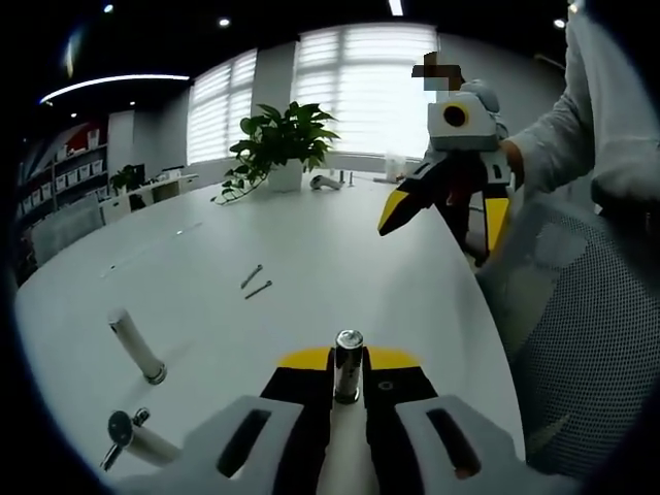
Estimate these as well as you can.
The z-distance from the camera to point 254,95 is 2254 mm.
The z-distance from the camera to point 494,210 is 133 mm.
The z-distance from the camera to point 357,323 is 196 mm.
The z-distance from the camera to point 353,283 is 260 mm.
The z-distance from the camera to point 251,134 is 710 mm.
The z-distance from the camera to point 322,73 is 1959 mm.
